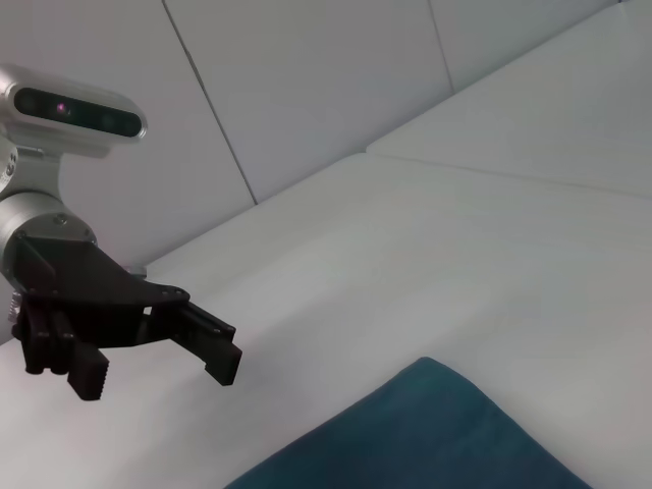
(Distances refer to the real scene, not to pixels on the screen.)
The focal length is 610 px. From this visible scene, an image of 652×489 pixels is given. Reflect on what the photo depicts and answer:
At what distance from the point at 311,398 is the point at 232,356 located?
0.125m

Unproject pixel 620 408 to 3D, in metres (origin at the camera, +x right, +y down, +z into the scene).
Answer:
(0.158, 0.088, 0.341)

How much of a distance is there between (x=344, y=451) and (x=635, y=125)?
0.481m

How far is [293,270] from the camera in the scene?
662mm

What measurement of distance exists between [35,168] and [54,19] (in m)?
0.434

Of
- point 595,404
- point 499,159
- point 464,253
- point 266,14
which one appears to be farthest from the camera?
point 266,14

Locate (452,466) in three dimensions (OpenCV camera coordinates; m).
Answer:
(0.066, 0.119, 0.339)

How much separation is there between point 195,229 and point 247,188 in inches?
3.80

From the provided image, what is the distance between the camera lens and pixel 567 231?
0.520m

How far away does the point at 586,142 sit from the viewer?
662 millimetres

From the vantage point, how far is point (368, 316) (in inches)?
20.58

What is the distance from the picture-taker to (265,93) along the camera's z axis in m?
0.889

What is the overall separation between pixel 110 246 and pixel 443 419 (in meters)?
0.612

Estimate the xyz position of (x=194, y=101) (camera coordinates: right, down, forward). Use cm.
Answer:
(-18.9, -20.1, 85.0)

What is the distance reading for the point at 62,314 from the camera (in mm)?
319

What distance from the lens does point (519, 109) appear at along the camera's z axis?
831 millimetres

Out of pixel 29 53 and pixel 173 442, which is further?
pixel 29 53

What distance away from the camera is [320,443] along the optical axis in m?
0.392

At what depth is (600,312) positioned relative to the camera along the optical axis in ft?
1.367

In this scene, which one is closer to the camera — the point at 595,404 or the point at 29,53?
the point at 595,404

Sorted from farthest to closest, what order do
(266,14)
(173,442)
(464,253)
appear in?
1. (266,14)
2. (464,253)
3. (173,442)

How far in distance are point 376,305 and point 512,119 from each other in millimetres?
402

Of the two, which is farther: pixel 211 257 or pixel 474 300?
pixel 211 257
